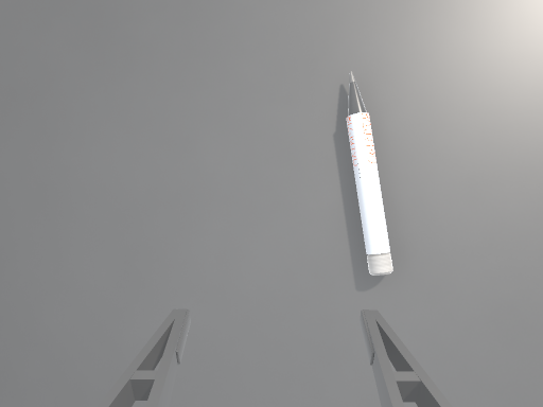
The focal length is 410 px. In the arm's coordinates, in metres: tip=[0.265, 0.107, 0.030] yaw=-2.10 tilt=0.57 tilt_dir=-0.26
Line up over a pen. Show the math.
Pen: at (368, 184)
Where the gripper would land: (300, 284)
Offset right in the image: about 0.031 m
Offset up in the image: about 0.044 m
Image right, in the arm's axes = (cos(yaw), sin(yaw)) = (cos(-2.10), sin(-2.10)) = (-0.505, -0.863)
Image up, in the arm's axes = (-sin(yaw), cos(yaw)) = (0.863, -0.505)
Move = offset right * image right + offset up * image up = 0.031 * (-0.505, -0.863) + 0.044 * (0.863, -0.505) = (0.022, -0.049) m
New position = tip + move = (0.265, 0.107) + (0.022, -0.049) = (0.287, 0.058) m
Length of the move = sqrt(0.022^2 + (-0.049)^2) = 0.054 m
Lined up before the move (within 0.02 m)? 0.054 >= 0.02, so no
